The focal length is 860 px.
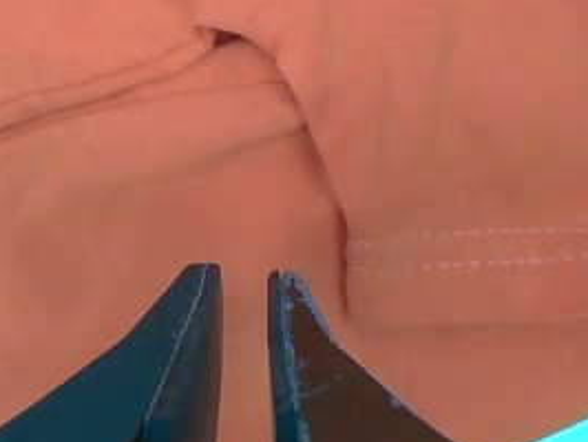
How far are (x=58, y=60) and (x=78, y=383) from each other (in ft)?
0.352

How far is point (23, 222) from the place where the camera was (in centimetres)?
19.3

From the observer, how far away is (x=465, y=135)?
191 millimetres

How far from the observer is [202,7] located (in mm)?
175

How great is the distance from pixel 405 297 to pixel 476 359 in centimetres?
2.2

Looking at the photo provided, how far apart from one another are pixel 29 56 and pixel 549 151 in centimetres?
11.7

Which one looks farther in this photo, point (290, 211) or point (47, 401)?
point (290, 211)

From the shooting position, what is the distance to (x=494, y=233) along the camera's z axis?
0.639ft

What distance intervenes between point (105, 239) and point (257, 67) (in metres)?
0.052

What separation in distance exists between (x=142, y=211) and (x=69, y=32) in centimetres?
4.2

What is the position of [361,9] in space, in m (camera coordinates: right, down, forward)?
(0.014, -0.044, 0.175)

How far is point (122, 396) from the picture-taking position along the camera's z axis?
9.1cm

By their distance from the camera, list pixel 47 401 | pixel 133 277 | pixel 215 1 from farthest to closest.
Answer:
pixel 133 277, pixel 215 1, pixel 47 401

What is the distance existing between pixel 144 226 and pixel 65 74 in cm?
3.8

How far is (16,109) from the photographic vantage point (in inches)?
7.31

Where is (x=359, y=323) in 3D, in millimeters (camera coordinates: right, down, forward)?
(15, 23, 197)

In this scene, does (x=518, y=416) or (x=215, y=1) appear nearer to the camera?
(x=215, y=1)

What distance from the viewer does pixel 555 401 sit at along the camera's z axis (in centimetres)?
20.1

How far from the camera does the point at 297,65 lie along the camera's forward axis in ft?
0.565

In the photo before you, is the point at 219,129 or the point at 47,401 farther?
the point at 219,129

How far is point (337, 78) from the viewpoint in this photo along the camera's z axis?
0.577 feet

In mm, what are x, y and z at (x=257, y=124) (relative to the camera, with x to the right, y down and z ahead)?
(-8, -21, 182)

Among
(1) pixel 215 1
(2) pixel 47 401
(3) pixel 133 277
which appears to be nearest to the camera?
(2) pixel 47 401
